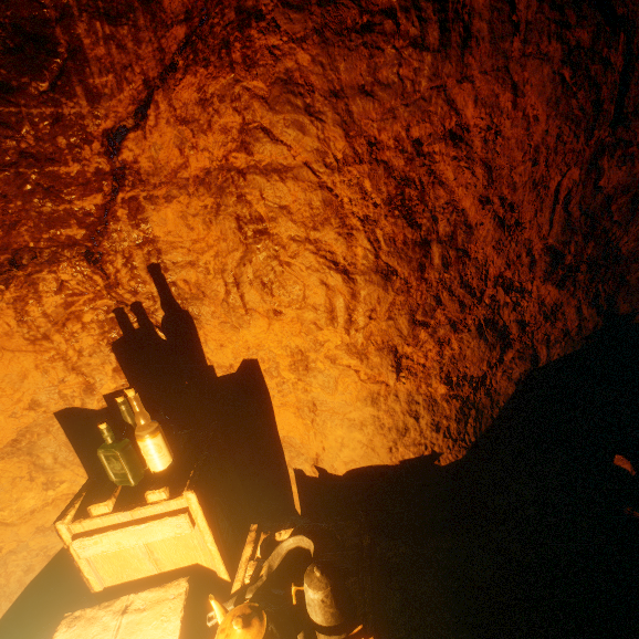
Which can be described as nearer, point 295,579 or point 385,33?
point 295,579

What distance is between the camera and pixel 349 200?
1.98 metres

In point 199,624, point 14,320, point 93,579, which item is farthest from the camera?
point 14,320

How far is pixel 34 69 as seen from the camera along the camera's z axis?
74.8 inches

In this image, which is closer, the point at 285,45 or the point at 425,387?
the point at 285,45

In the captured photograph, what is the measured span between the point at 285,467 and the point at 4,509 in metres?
1.82

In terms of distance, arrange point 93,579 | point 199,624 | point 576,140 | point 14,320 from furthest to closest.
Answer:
point 576,140 → point 14,320 → point 93,579 → point 199,624

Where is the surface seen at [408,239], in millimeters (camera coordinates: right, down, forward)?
(534, -476, 2142)

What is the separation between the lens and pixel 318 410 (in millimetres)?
2343

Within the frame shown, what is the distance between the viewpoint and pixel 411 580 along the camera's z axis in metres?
1.93

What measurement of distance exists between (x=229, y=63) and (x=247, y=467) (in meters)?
2.51

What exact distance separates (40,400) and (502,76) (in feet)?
11.0

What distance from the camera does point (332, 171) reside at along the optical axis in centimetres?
193

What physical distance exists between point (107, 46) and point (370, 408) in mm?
2442

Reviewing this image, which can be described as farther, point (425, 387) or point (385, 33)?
point (425, 387)

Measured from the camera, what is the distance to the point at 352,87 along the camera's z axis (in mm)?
1854

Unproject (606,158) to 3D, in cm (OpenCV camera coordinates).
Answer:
(195, -109, 244)

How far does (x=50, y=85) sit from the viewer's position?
6.29 ft

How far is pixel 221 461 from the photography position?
204cm

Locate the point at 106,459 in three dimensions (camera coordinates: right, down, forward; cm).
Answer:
(-103, 68, 169)

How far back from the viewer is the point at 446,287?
2.31 meters

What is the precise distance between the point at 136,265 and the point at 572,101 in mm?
2782

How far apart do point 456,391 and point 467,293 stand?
0.67 metres
